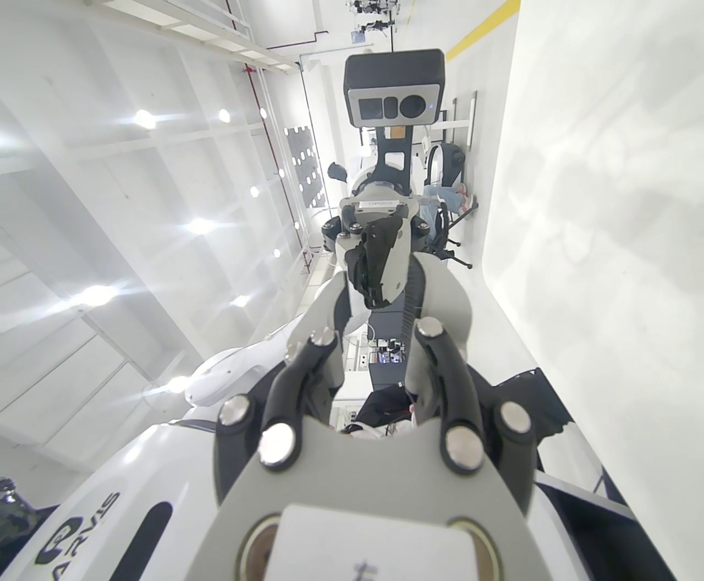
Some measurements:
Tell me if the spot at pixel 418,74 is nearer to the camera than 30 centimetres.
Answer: Yes
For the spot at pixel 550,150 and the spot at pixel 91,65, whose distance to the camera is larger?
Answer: The spot at pixel 91,65
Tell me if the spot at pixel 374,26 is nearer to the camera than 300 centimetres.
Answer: No
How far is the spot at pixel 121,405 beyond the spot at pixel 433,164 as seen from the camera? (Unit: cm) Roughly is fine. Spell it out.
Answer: Fifty-six centimetres
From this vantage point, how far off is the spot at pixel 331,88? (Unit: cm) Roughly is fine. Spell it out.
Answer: Five hundred seventy-nine centimetres
